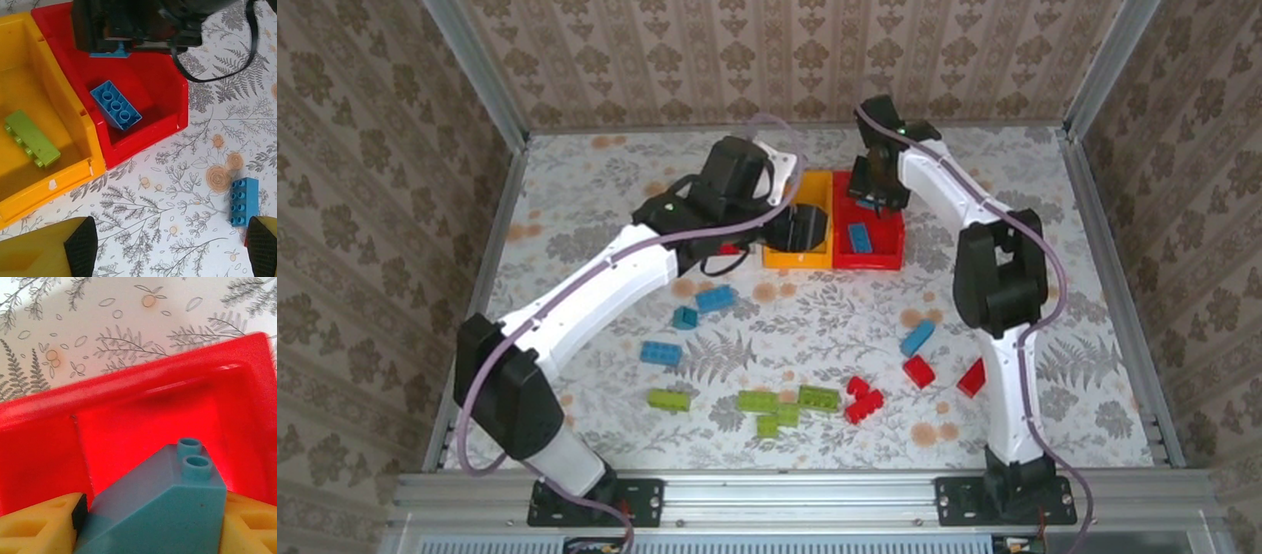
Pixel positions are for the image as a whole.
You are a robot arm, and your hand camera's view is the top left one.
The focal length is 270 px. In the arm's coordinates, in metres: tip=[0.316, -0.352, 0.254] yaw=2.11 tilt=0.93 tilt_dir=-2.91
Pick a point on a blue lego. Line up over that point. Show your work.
Blue lego: pixel (244, 201)
Spot straight below the gripper: (91, 242)
Gap right in the image ≈ 0.184 m
Gap up in the image ≈ 0.049 m
Image right, in the arm's axes = (cos(yaw), sin(yaw)) = (cos(2.11), sin(2.11)) = (-0.513, 0.858)
Image up, in the arm's axes = (-sin(yaw), cos(yaw)) = (-0.858, -0.513)
Move = gap right × image right + gap up × image up = 0.184 × (-0.513, 0.858) + 0.049 × (-0.858, -0.513) = (-0.136, 0.133) m
New position = tip + move = (0.316, -0.352) + (-0.136, 0.133) = (0.180, -0.219) m
Distance to move = √((-0.136)² + 0.133²) = 0.190 m
Lined up before moving (within 0.02 m)? 0.190 ≥ 0.02, so no
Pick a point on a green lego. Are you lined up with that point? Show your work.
Green lego: pixel (32, 138)
Spot straight below the gripper: (91, 242)
Gap right in the image ≈ -0.074 m
Gap up in the image ≈ 0.099 m
Image right, in the arm's axes = (cos(yaw), sin(yaw)) = (cos(2.11), sin(2.11)) = (-0.513, 0.858)
Image up, in the arm's axes = (-sin(yaw), cos(yaw)) = (-0.858, -0.513)
Move = gap right × image right + gap up × image up = -0.074 × (-0.513, 0.858) + 0.099 × (-0.858, -0.513) = (-0.047, -0.114) m
New position = tip + move = (0.316, -0.352) + (-0.047, -0.114) = (0.269, -0.466) m
Distance to move = √((-0.047)² + (-0.114)²) = 0.123 m
Lined up (within 0.02 m)? 0.123 ≥ 0.02, so no
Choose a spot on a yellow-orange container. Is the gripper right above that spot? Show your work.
Yellow-orange container: pixel (41, 185)
Spot straight below the gripper: (91, 242)
Gap right in the image ≈ -0.057 m
Gap up in the image ≈ 0.049 m
Image right, in the arm's axes = (cos(yaw), sin(yaw)) = (cos(2.11), sin(2.11)) = (-0.513, 0.858)
Image up, in the arm's axes = (-sin(yaw), cos(yaw)) = (-0.858, -0.513)
Move = gap right × image right + gap up × image up = -0.057 × (-0.513, 0.858) + 0.049 × (-0.858, -0.513) = (-0.013, -0.074) m
New position = tip + move = (0.316, -0.352) + (-0.013, -0.074) = (0.303, -0.426) m
Distance to move = √((-0.013)² + (-0.074)²) = 0.075 m
Lined up (within 0.02 m)? 0.075 ≥ 0.02, so no
